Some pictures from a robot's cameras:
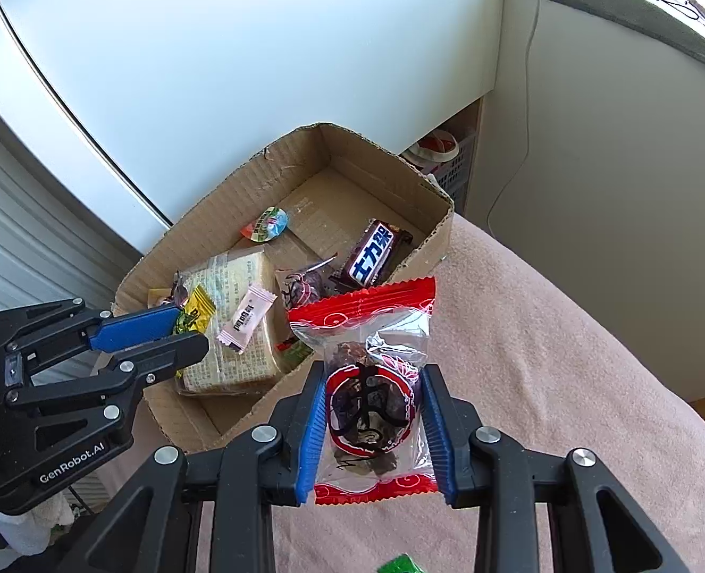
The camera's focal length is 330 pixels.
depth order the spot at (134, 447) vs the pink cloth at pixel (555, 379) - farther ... The spot at (134, 447).
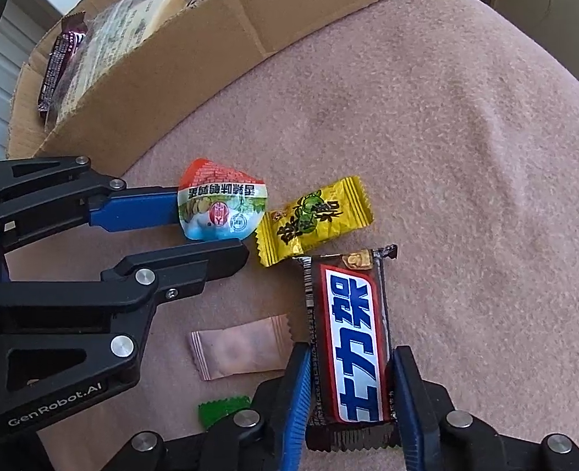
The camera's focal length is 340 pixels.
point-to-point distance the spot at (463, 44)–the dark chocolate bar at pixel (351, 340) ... 16.0 centimeters.
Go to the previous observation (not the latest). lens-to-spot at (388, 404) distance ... 10.2 centimeters.
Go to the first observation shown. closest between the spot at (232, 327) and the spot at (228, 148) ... The spot at (232, 327).
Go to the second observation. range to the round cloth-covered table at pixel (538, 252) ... 11.1 centimeters.
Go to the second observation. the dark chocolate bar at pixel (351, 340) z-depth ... 10.6 centimeters.
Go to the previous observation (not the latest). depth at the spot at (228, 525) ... 4.7 centimeters.
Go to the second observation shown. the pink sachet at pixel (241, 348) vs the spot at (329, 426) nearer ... The spot at (329, 426).
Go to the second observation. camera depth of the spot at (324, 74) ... 16.4 centimeters.
